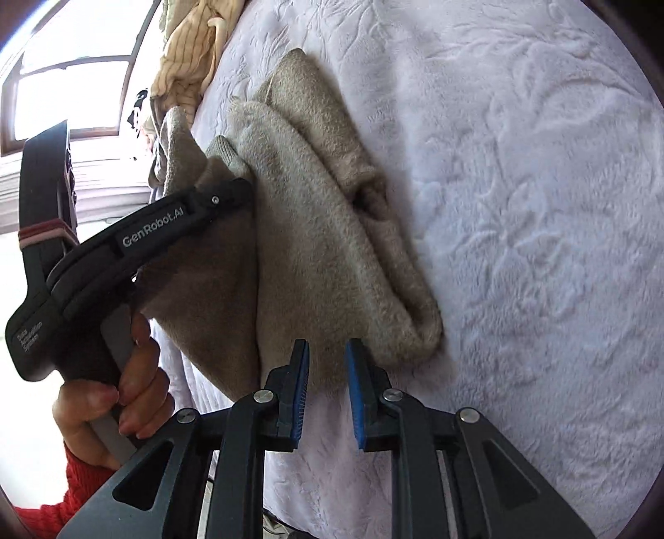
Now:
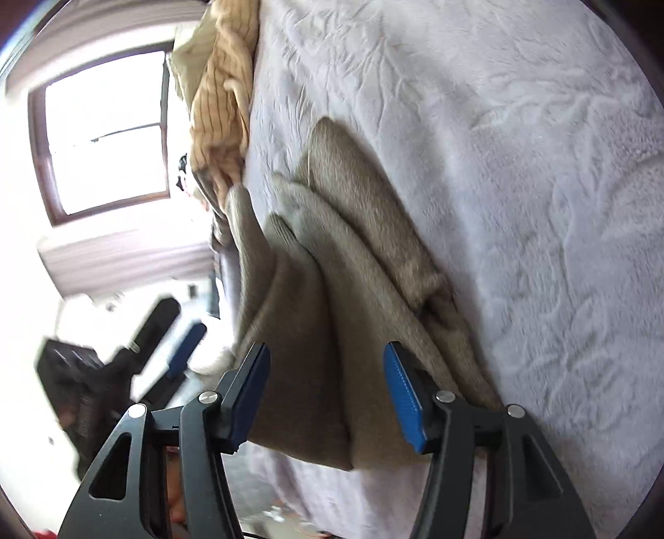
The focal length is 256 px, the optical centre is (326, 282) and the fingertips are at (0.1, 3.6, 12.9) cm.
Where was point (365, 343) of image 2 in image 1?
[289, 244]
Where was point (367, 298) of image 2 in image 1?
[299, 189]
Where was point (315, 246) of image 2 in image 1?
[255, 156]
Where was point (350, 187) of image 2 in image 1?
[305, 97]
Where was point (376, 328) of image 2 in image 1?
[304, 222]
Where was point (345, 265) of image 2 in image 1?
[282, 171]
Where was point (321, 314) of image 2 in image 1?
[244, 221]
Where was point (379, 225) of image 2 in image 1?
[325, 126]
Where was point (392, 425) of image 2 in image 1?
[309, 335]
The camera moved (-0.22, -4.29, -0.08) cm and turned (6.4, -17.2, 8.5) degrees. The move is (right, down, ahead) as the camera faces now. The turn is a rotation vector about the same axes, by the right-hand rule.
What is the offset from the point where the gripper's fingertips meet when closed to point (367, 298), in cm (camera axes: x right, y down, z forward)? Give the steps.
Same point in image 1: (299, 189)
Lens distortion: small
With the camera's turn undone = (299, 189) rotated by (-6.4, 17.2, -8.5) degrees = (365, 219)
Disparity in y = 219 - 298 = -79 px
Pixels from centre = 219 - 282 = -63 px
Depth = (focal length * move down - pixels from centre * move ahead) / disparity = (256 * (-4.29) - (-63) * (-0.08)) / (-79) = (-1098.24 - 5.04) / (-79) = -1103.28 / (-79) = 14.0 cm
Right of the camera = (x - centre x) * depth / focal length = (367 - 326) * 14.0 / 256 = 2.2 cm
Down from the camera = (y - centre y) * depth / focal length = (298 - 282) * 14.0 / 256 = 0.9 cm
From the fingertips = (right, down, depth) - fingertips = (2.2, 0.9, 14.0) - (0.1, 3.6, 12.9) = (2.1, -2.7, 1.1) cm
If I closed now, would that point be between the fingertips? no
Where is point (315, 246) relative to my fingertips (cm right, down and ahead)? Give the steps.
Same point in image 1: (255, 156)
Lens distortion: too large to triangulate
Depth by eye: about 18.5 cm
Right of the camera = (x - centre x) * depth / focal length = (315 - 326) * 18.5 / 256 = -0.8 cm
Down from the camera = (y - centre y) * depth / focal length = (246 - 282) * 18.5 / 256 = -2.6 cm
From the fingertips = (right, down, depth) - fingertips = (-0.8, -2.6, 18.5) - (0.1, 3.6, 12.9) = (-0.9, -6.2, 5.6) cm
If I closed now, would that point be between the fingertips? no
